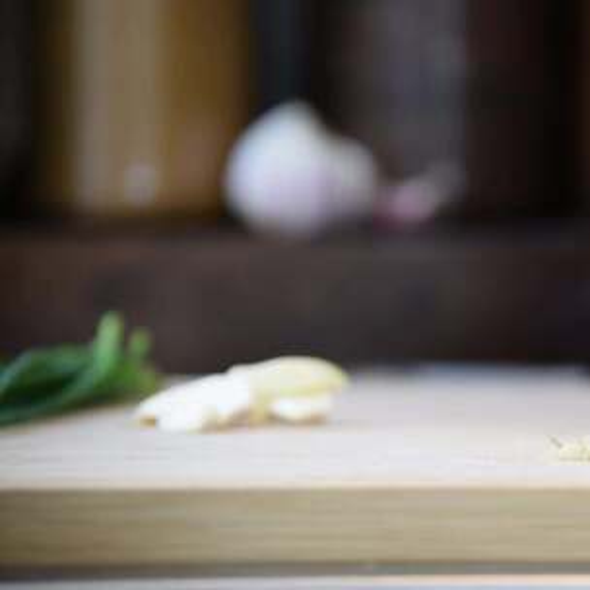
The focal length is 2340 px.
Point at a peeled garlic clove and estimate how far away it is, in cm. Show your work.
Location: (292, 377)
Opposite edges: (229, 373), (348, 377)
Size in pixels = √((348 − 229)² + (377 − 373)²) = 119 px
Actual size ≈ 3.1 cm
Depth = focal length × actual size ÷ size in pixels = 2340 × 3.1 ÷ 119 = 61.0 cm
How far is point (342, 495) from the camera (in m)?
0.47
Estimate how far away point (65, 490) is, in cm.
47.6
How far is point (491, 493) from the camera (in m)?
0.47
